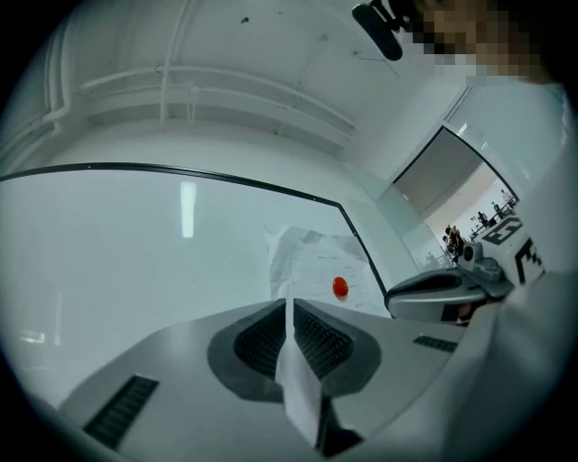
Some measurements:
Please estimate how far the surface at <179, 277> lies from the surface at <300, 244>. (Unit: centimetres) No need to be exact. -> Around 16cm.
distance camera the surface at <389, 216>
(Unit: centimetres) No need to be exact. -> Approximately 68cm.
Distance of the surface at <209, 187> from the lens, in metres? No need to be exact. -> About 0.18m from the camera.
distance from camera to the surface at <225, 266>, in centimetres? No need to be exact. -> It's roughly 13cm from the lens.
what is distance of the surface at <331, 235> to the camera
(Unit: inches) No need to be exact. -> It's about 10in away.
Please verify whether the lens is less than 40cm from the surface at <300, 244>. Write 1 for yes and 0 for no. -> 1
